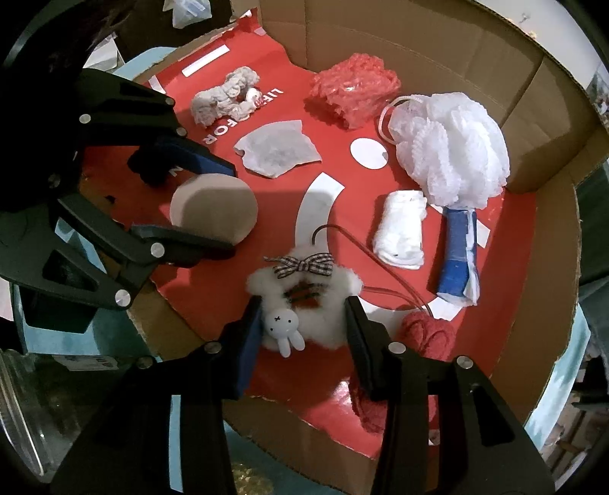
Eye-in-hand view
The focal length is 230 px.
Q: distance from camera to pixel 443,96, in metres?
A: 0.119 meters
Q: distance camera pixel 383,334
Report lengths in metres.
A: 0.085 meters
Q: Find the distance between pixel 329,384 and the camera. Report lengths in metres.
A: 0.113 meters
Q: Find the distance between pixel 295,334 and pixel 351,87. Report lengths in metres.
A: 0.161 meters
Q: Can you tell me whether pixel 367,181 or pixel 420,328 is closer to the camera?
A: Pixel 420,328
Q: Who's farther from the camera here, pixel 351,87 or pixel 295,334?
A: Pixel 351,87
